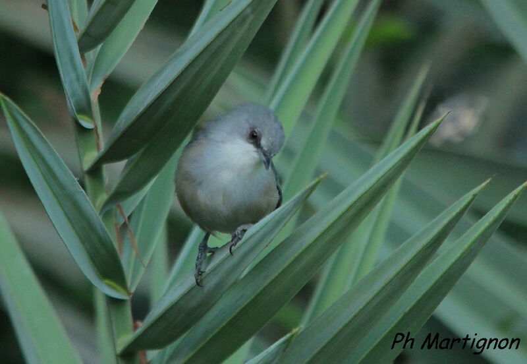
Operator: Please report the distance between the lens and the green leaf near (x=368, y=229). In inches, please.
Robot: approx. 24.2 in
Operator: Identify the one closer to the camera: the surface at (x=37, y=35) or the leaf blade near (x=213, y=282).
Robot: the leaf blade near (x=213, y=282)
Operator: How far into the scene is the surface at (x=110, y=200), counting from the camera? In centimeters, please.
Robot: approx. 50.7 cm
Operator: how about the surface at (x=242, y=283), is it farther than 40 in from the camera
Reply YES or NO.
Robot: NO
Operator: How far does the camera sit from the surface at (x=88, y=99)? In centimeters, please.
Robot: approx. 50.3 cm
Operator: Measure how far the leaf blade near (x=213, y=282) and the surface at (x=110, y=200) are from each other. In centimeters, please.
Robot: approx. 6.2 cm
